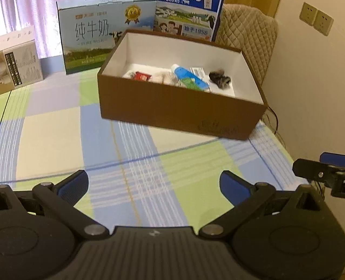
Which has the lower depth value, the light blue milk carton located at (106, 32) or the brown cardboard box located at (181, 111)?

the brown cardboard box

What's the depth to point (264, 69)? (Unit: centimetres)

94.4 centimeters

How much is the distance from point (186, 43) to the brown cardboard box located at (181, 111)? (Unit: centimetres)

24.5 centimeters

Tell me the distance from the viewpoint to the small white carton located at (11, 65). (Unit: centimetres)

37.3 centimeters

